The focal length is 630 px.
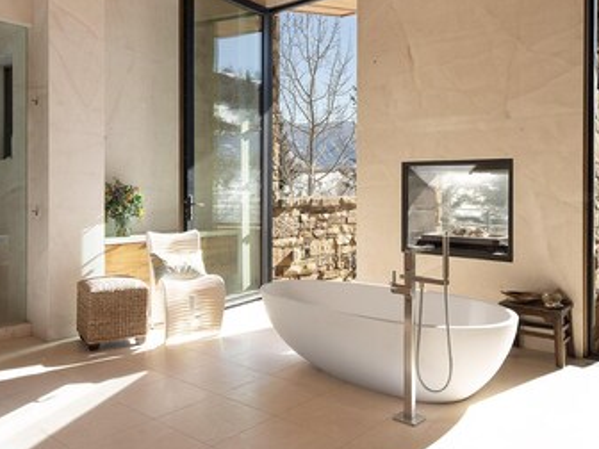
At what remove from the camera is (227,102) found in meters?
5.88

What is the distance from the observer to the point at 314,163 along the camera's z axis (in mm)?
9040

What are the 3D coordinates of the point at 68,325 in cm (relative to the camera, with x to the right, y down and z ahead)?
(-178, 77, 478)

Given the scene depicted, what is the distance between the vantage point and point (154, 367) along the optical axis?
4011 millimetres

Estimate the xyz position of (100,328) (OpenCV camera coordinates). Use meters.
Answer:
(-1.39, 0.72, 4.35)

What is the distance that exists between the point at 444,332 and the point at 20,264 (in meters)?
3.34

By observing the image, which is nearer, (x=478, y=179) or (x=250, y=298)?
(x=478, y=179)

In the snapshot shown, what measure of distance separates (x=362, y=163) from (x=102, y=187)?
215 centimetres

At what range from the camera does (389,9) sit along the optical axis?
16.5 ft

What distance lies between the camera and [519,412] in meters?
3.34

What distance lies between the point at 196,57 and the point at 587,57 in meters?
3.23

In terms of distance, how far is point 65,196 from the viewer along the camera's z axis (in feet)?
15.4

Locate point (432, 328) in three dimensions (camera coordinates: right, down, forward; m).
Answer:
(0.67, 0.52, 3.24)

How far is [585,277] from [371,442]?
209 cm

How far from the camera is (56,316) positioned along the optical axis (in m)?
4.69

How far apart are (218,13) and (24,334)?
3.27 m

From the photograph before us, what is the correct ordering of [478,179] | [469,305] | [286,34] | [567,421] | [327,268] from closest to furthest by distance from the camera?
[567,421] < [469,305] < [478,179] < [327,268] < [286,34]

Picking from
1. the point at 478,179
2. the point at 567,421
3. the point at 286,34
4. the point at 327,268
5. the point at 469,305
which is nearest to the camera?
the point at 567,421

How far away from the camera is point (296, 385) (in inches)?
146

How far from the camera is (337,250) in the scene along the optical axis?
7.37 m

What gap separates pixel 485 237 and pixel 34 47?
3.71 metres

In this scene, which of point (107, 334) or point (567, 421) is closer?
point (567, 421)
